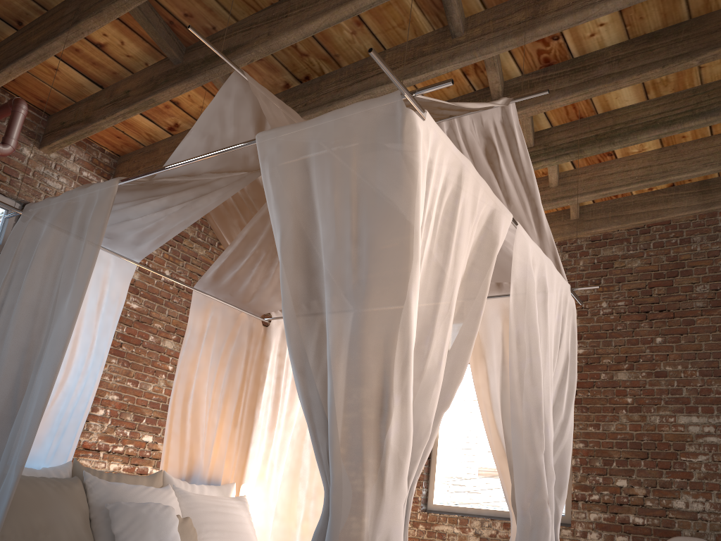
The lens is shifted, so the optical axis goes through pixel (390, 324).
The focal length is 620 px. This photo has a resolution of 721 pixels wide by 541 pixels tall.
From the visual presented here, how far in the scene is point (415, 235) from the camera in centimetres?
181

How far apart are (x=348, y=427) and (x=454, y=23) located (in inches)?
101

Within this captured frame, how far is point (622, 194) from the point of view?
16.8ft

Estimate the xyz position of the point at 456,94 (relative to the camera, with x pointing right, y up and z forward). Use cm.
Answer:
(42, 151, 408)

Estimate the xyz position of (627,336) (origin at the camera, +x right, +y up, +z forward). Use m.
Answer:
(1.85, -0.09, 4.87)

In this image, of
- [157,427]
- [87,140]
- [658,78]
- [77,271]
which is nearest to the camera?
[77,271]

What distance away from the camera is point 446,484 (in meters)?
5.39

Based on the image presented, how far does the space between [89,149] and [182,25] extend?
1667 mm

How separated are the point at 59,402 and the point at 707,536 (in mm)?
4090

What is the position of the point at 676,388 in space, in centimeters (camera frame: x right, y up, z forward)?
(210, -47, 457)

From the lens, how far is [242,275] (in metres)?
4.02

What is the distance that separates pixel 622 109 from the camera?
4107 mm

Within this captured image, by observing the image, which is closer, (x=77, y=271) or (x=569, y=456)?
(x=77, y=271)

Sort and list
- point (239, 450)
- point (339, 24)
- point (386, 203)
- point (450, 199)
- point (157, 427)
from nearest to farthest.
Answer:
point (386, 203) < point (450, 199) < point (339, 24) < point (239, 450) < point (157, 427)

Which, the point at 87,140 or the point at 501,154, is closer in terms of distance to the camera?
the point at 501,154

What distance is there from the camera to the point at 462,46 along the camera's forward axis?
3424 mm

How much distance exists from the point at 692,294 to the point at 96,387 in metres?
4.15

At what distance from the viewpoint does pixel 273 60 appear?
12.8ft

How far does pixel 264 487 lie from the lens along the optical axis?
414 centimetres

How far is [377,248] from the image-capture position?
183 cm

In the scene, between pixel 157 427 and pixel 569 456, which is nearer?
pixel 569 456

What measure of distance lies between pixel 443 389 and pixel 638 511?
3.11 m

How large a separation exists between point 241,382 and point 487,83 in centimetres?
258
